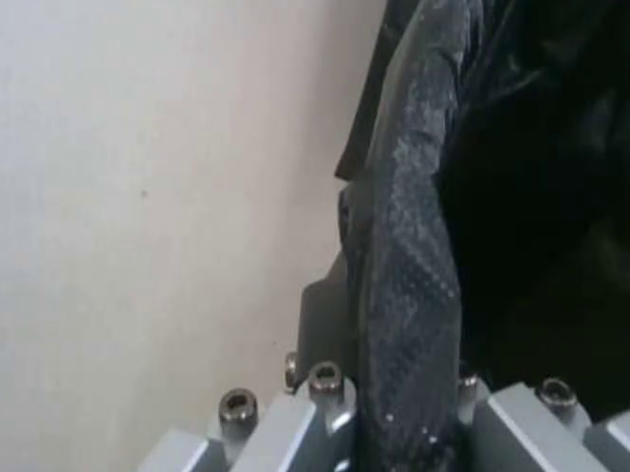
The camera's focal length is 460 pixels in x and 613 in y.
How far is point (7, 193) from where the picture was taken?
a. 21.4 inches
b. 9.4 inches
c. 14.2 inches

c

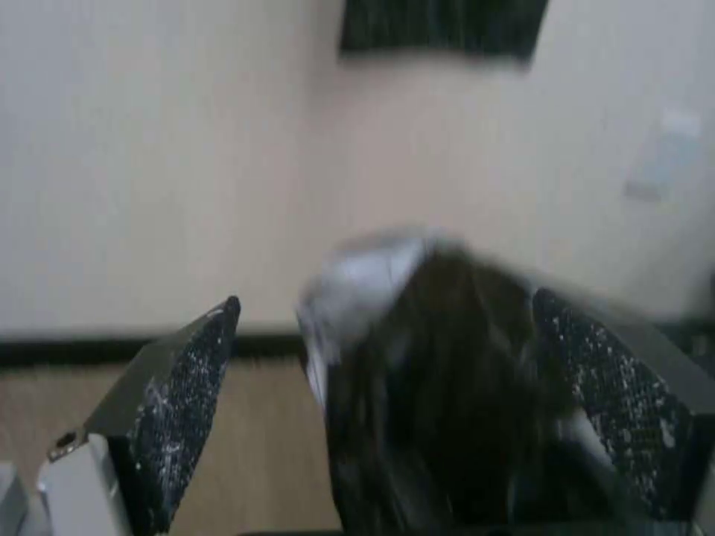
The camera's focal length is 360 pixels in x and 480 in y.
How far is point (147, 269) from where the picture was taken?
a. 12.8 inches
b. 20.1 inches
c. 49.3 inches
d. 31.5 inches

b

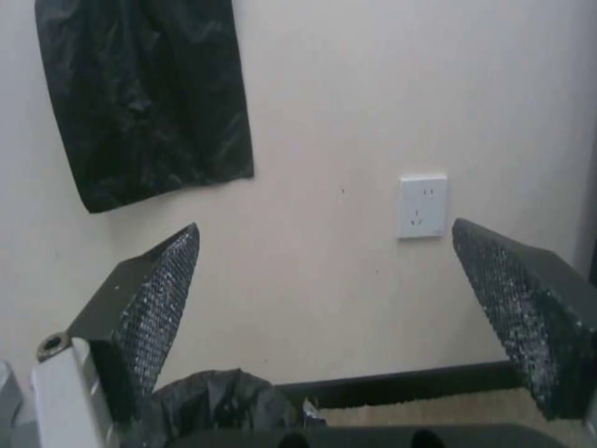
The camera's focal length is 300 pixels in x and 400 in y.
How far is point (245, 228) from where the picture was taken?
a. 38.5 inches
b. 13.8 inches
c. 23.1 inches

c

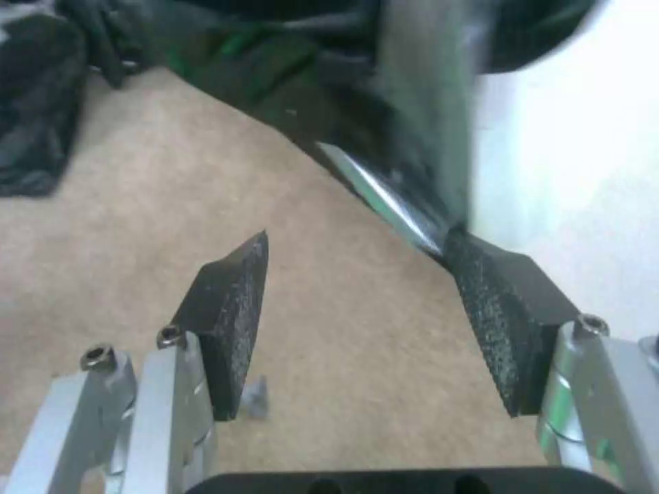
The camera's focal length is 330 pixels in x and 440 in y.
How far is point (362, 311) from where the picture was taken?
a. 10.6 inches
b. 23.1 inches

b

